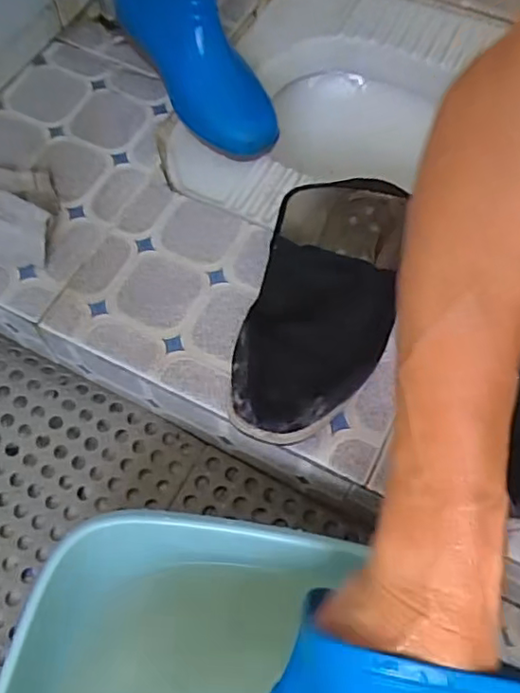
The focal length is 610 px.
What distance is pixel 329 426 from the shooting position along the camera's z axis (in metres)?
0.473

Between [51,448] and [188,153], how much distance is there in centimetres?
32.7

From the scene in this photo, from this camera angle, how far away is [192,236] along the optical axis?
1.882 ft

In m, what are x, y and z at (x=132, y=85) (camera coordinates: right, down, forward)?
(-0.145, -0.295, 0.689)

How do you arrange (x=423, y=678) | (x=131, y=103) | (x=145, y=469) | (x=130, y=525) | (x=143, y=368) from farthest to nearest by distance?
(x=131, y=103) → (x=145, y=469) → (x=143, y=368) → (x=130, y=525) → (x=423, y=678)

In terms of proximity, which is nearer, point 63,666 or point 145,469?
point 63,666

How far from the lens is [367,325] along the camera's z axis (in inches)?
18.20

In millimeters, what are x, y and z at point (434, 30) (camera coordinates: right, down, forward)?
(197, -357, 693)

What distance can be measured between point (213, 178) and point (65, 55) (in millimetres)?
269

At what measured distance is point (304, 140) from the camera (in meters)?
0.847

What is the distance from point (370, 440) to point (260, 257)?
0.629 ft

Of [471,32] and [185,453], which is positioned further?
[471,32]

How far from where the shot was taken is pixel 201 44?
0.594 m

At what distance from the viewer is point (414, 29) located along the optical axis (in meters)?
0.706

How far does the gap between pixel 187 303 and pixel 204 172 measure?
6.51 inches

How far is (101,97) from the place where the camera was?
677mm

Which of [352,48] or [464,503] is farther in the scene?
[352,48]

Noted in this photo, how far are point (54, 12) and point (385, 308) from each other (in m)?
0.566

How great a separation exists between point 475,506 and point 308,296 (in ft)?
0.807

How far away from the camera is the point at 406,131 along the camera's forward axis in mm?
820

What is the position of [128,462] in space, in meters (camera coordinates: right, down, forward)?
(-0.122, 0.108, 0.566)

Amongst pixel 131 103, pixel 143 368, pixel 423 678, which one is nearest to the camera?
pixel 423 678

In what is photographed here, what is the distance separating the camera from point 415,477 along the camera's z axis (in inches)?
10.87
